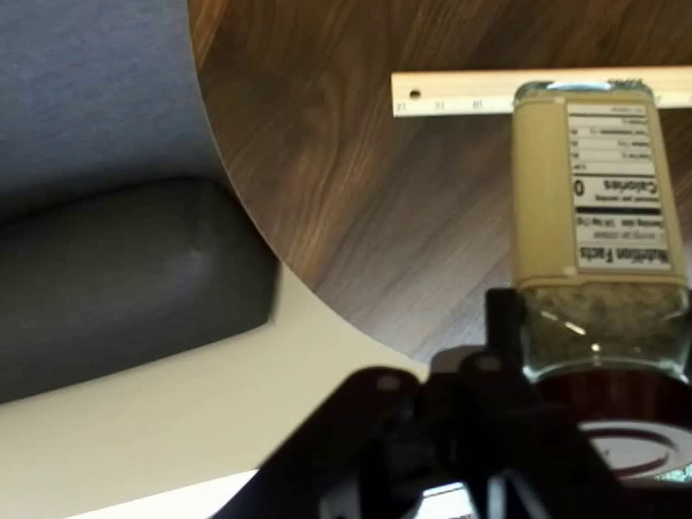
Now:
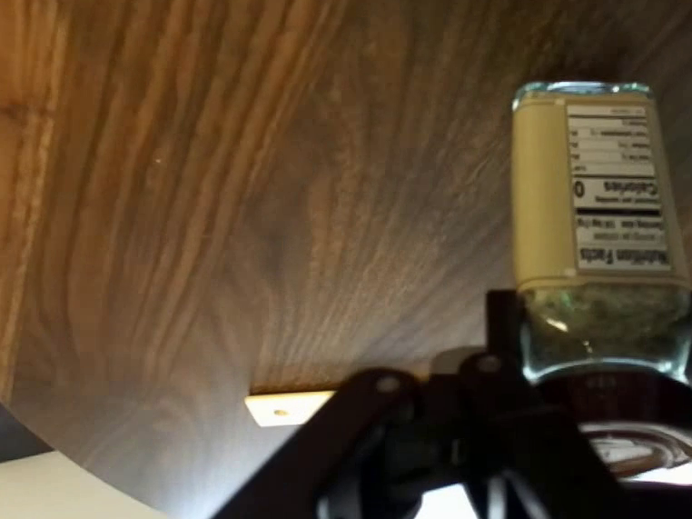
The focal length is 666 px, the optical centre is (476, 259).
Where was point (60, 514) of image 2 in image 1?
[53, 452]
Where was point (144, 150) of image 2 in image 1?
out of view
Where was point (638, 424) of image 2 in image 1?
moved
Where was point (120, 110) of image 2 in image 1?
out of view
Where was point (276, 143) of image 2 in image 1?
out of view
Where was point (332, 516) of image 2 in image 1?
on the gripper
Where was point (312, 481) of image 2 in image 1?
on the gripper
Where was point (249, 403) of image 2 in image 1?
[392, 83]
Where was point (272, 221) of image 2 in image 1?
out of view
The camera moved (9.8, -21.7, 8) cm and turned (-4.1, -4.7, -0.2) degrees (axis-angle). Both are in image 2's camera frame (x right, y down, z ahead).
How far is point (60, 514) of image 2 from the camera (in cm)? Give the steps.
In image 1: (53, 452)
Lens distortion: small
With the camera's turn undone = (53, 452) rotated by (4.1, 4.7, 0.2) degrees = (132, 392)
Parallax in y = 392 - 514 = -122 px
Pixels from centre = 392 - 259 = 133 px
Depth = (focal length * move down - pixels from centre * move ahead) / parallax = (666 * (-21.7) - 133 * 8) / (-122) = (-14452.2 - 1064) / (-122) = -15516.2 / (-122) = 127.2 cm
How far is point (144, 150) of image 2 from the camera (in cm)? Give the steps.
In image 1: out of view, so can't triangulate
Depth ~ 21.9 cm
